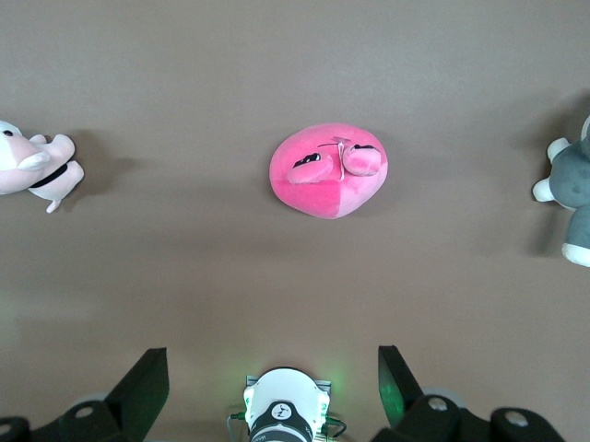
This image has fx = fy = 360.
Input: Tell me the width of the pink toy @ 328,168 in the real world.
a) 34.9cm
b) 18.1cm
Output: b) 18.1cm
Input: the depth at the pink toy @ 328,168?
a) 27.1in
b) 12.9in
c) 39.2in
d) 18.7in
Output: d) 18.7in
